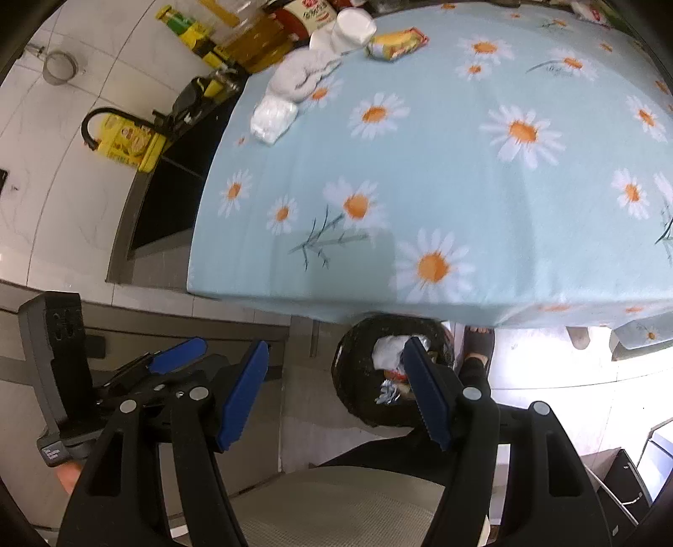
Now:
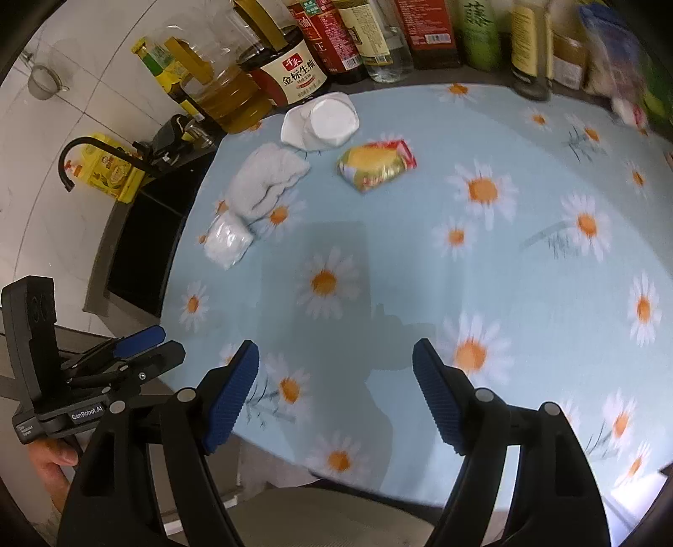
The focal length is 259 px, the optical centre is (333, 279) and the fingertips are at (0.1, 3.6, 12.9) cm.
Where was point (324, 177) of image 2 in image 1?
[355, 63]
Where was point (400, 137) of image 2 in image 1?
[411, 27]
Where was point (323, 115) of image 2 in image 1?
[347, 20]
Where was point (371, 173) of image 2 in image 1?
[396, 46]
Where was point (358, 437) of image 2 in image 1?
[448, 227]
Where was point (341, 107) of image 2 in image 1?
[360, 15]
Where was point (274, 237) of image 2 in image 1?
[318, 107]
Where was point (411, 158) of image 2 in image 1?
[424, 37]
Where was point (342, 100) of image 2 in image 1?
[360, 12]
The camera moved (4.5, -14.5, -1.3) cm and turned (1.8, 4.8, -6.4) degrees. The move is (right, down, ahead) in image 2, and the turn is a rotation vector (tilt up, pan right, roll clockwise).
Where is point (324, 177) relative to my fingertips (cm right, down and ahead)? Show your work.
Match in image 1: (355, 63)
Lens distortion: too large to triangulate
Depth by eye ≈ 25.7 cm
Right of the camera ≈ -1.0 cm
Down from the camera ≈ -10.6 cm
From the fingertips = (right, down, depth) - fingertips = (-1.0, -10.6, 25.7) - (0.1, 3.6, 12.9) = (-1.1, -14.2, 12.8) cm
Between the fingers? no
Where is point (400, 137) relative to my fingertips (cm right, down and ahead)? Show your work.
Match in image 1: (411, 27)
Lens distortion: too large to triangulate
Depth by eye ≈ 23.3 cm
Right of the camera ≈ 6.9 cm
Down from the camera ≈ -14.7 cm
From the fingertips = (right, down, depth) - fingertips = (6.9, -14.7, 23.3) - (0.1, 3.6, 12.9) = (6.8, -18.3, 10.4) cm
Between the fingers? no
